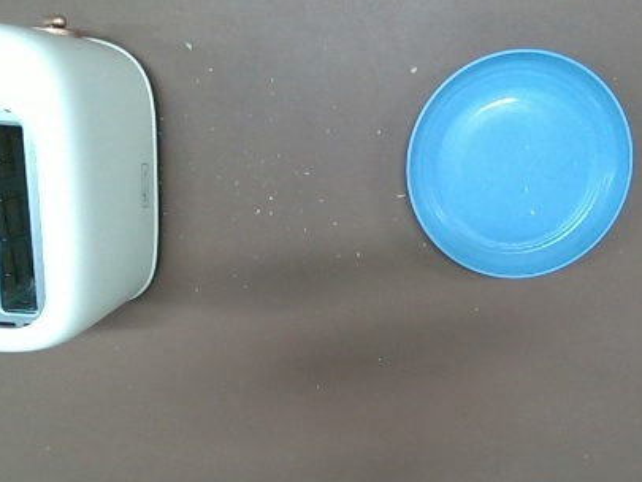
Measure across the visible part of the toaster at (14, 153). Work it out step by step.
Physical span: about 21.5 cm
Edge pixels: (12, 26), (19, 351)
Apparent span = sqrt((19 - 12)^2 + (351 - 26)^2) = 325 px
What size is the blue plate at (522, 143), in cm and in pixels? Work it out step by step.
Physical span: about 19.7 cm
Edge pixels: (519, 51), (519, 276)
Apparent span = 276 - 51 = 225 px
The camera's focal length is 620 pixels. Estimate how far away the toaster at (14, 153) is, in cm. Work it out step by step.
Depth = focal length * physical span / apparent span = 620 * 21.5 / 325 = 41.0 cm
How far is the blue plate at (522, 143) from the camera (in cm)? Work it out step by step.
Depth = focal length * physical span / apparent span = 620 * 19.7 / 225 = 54.3 cm
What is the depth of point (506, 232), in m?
0.57
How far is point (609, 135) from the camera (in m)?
0.54
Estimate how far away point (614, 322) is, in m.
0.60
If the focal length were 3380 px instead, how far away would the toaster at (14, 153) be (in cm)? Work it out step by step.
Depth = focal length * physical span / apparent span = 3380 * 21.5 / 325 = 223.6 cm
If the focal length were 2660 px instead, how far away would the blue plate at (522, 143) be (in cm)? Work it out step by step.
Depth = focal length * physical span / apparent span = 2660 * 19.7 / 225 = 232.9 cm
